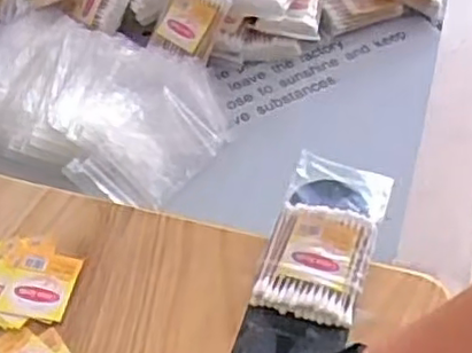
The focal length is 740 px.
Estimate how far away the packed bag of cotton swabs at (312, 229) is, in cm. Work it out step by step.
Edge pixels: (346, 165), (300, 319)
True size ≈ 10.2 cm
Size in pixels = √((346 - 300)² + (319 - 165)²) = 161 px
Depth = focal length × true size / size in pixels = 740 × 10.2 / 161 = 46.9 cm
